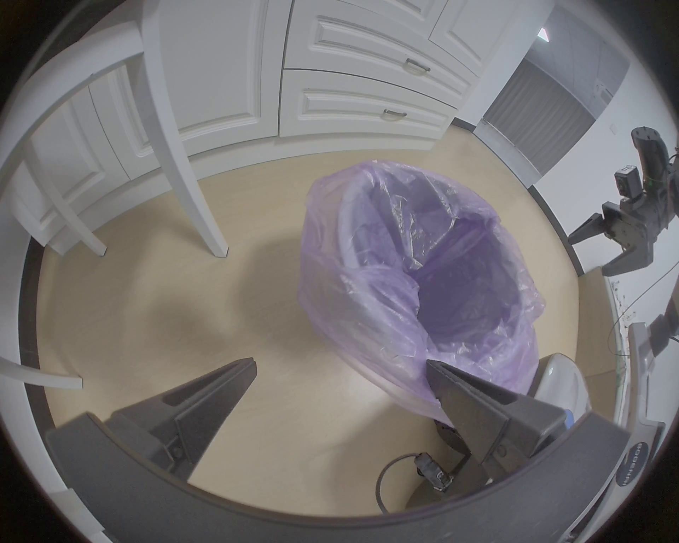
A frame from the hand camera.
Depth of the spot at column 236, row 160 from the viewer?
roughly 0.418 m
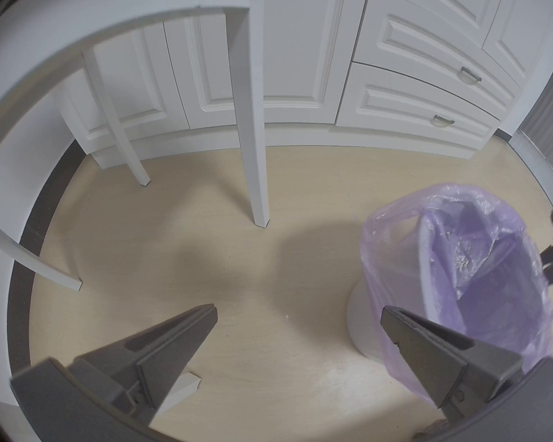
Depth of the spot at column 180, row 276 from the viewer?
roughly 0.333 m
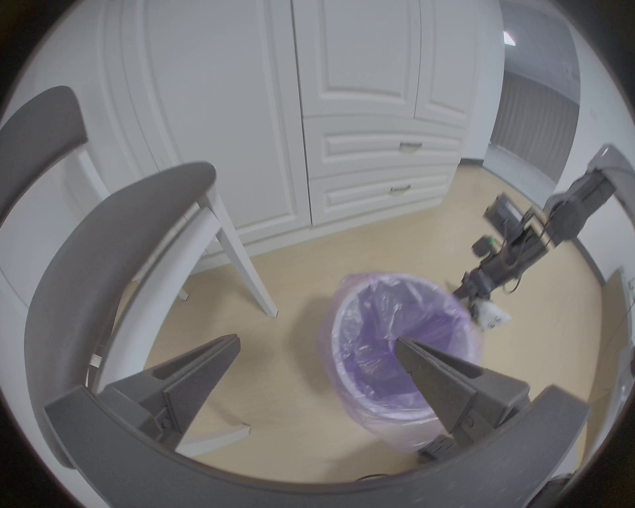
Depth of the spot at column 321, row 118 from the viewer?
roughly 0.387 m
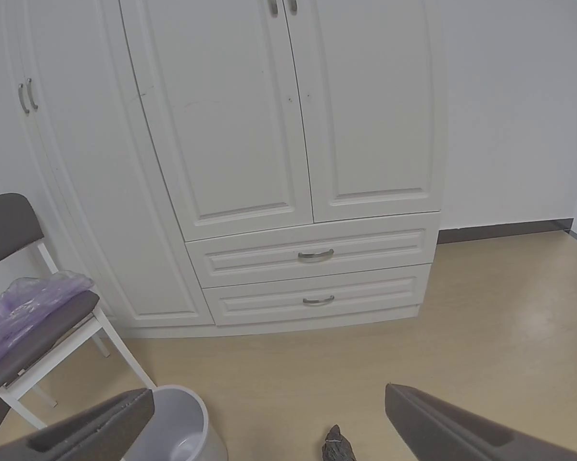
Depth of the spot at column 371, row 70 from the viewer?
roughly 0.563 m
